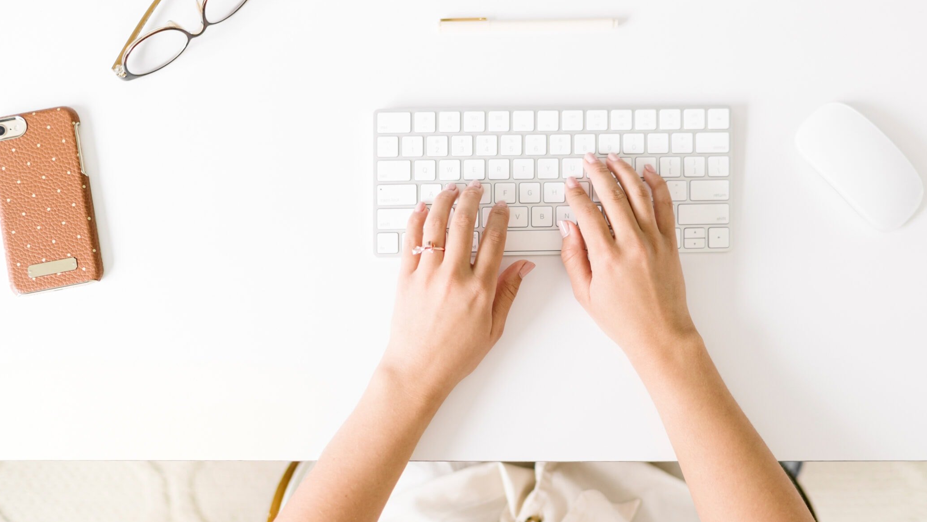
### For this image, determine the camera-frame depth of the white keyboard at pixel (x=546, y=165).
Roughly 21.9 in from the viewpoint.

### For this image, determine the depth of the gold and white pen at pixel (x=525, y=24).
Roughly 22.4 in from the viewpoint.

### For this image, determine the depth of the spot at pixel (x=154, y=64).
Roughly 22.3 in from the viewpoint.

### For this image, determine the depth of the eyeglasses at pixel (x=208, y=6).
Roughly 22.4 in from the viewpoint.

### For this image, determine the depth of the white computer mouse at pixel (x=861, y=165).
Roughly 21.5 in from the viewpoint.

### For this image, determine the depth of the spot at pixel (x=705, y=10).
Roughly 22.5 in from the viewpoint.

